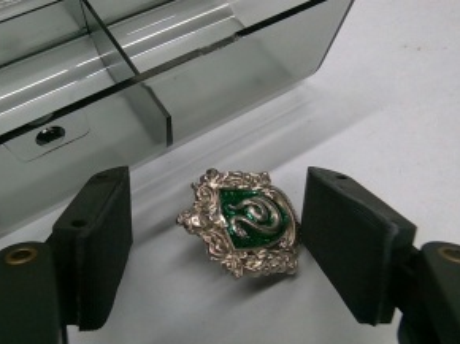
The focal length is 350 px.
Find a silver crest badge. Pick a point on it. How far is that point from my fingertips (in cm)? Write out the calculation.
Where the fingertips would meet: at (224, 213), depth ≈ 11.4 cm
Silver crest badge: at (240, 216), depth ≈ 9.9 cm
Forward = object depth - fingertip depth = 9.9 - 11.4 = -1.5 cm
Right of the fingertips ≈ 0.3 cm
Down from the fingertips ≈ 0.0 cm
Distance = sqrt(forward^2 + right^2 + down^2) = sqrt((-1.5)^2 + 0.3^2 + 0.0^2) = 1.5 cm
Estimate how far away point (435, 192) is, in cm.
11.5
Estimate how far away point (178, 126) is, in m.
0.103
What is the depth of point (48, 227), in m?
0.107
